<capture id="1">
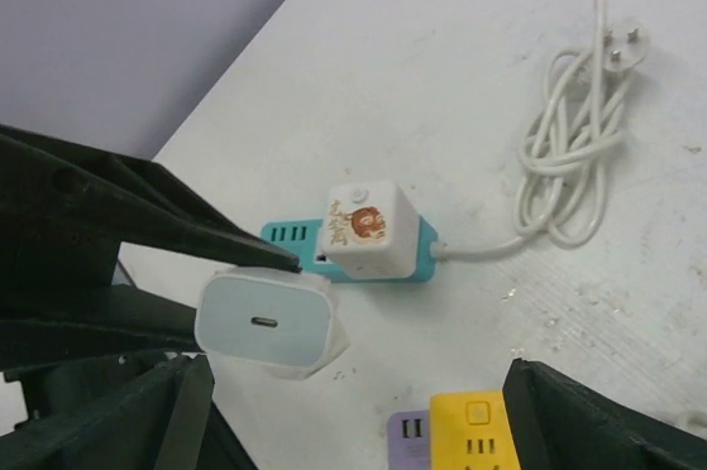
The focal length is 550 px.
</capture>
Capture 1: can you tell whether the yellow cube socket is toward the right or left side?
Right
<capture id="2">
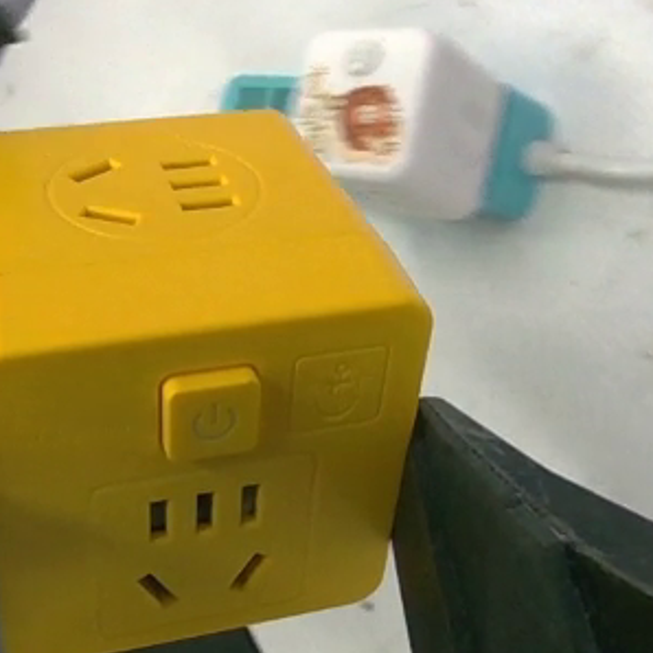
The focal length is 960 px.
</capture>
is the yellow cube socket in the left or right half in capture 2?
Left
